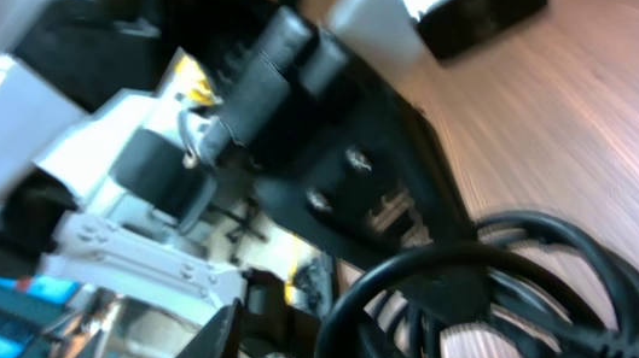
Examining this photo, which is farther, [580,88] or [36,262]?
[580,88]

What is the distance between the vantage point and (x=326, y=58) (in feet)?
0.42

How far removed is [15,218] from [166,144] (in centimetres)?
239.4

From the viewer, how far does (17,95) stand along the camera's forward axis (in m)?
0.21

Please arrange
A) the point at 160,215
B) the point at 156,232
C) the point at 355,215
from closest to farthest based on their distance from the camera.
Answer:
the point at 355,215 → the point at 160,215 → the point at 156,232

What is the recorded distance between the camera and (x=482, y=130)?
0.52 metres

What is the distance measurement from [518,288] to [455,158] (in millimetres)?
437

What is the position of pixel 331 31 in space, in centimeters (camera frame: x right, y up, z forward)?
(0.4, 5.0, 13.3)

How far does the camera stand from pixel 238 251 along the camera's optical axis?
9.076ft

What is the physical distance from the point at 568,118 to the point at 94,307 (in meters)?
1.54

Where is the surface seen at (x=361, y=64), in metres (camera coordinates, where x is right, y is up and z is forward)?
(0.014, 0.038, 0.130)

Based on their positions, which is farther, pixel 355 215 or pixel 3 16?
pixel 3 16

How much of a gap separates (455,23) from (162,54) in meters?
0.14

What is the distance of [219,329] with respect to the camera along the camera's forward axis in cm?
7.8

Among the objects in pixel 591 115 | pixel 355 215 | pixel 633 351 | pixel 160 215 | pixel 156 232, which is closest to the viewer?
pixel 633 351

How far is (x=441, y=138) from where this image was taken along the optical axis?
56.9 centimetres

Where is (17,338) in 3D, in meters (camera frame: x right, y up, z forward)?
(-1.226, -0.648, 1.489)

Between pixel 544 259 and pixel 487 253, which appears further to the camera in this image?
pixel 544 259

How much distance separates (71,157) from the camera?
8.741ft

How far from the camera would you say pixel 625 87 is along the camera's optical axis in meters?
0.40

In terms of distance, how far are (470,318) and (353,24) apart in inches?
4.19

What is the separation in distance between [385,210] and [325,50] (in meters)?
0.06

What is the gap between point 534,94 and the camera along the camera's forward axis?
0.48 metres
